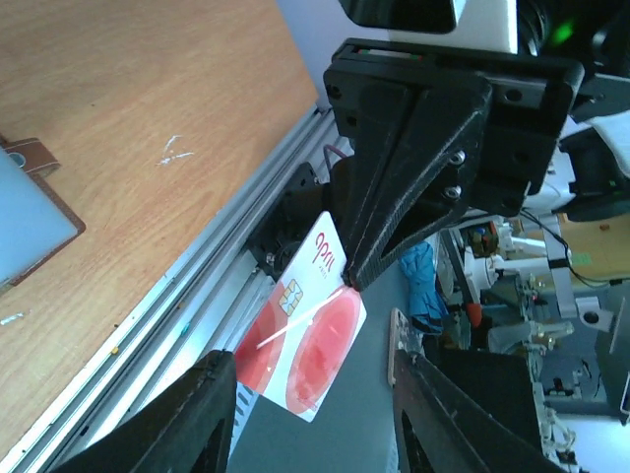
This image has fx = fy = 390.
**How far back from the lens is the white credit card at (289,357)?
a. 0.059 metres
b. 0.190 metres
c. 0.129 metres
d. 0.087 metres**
c

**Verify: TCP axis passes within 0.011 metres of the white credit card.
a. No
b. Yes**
a

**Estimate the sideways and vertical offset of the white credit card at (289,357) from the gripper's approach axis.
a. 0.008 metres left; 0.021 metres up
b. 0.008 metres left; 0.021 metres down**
b

